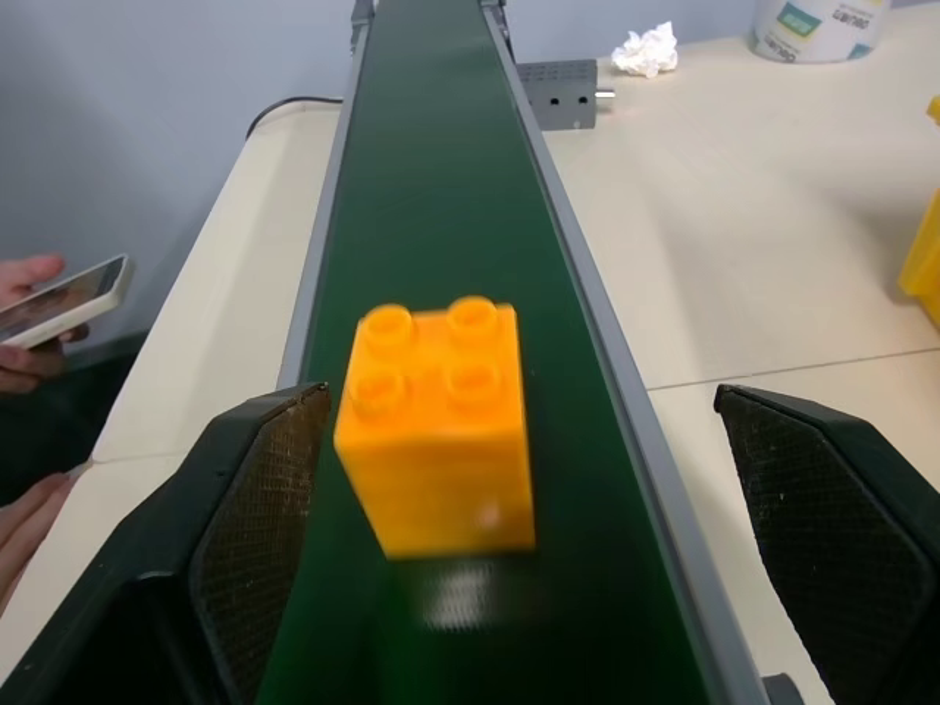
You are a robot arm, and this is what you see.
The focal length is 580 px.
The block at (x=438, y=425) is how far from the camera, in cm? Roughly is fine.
9 cm.
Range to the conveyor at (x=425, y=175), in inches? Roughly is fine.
9 in.
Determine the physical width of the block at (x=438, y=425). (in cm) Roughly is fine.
3 cm.
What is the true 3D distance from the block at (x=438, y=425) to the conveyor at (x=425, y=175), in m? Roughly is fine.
0.15 m.
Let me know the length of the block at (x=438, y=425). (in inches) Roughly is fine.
2 in.
